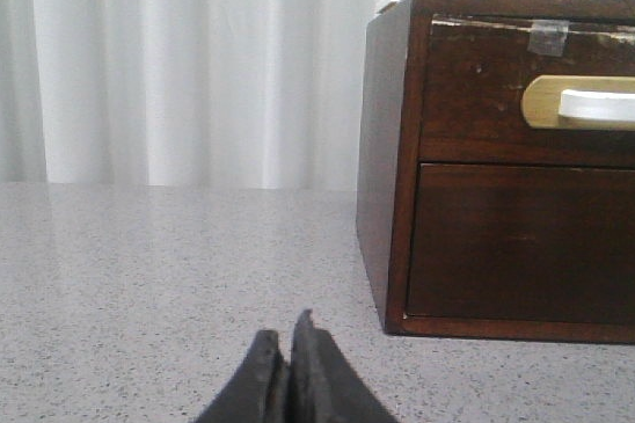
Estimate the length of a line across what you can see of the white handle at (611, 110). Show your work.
Physical span ≈ 1.5 cm
Opposite edges: (611, 121), (612, 92)
Span in pixels = sqrt((612 - 611)^2 + (121 - 92)^2) = 29 px
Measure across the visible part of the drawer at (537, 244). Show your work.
Physical span ≈ 9.8 cm
Opposite edges: (535, 320), (540, 167)
Span in pixels = sqrt((540 - 535)^2 + (320 - 167)^2) = 153 px
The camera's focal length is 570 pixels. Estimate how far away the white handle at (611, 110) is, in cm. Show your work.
Depth = focal length * physical span / span in pixels = 570 * 1.5 / 29 = 29.5 cm
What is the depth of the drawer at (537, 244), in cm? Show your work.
Depth = focal length * physical span / span in pixels = 570 * 9.8 / 153 = 36.5 cm
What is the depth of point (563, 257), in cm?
35.2
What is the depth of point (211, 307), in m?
0.412
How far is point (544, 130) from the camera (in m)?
0.330
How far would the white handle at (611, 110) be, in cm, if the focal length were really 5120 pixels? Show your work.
Depth = focal length * physical span / span in pixels = 5120 * 1.5 / 29 = 264.8 cm
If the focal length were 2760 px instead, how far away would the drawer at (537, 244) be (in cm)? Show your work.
Depth = focal length * physical span / span in pixels = 2760 * 9.8 / 153 = 176.8 cm
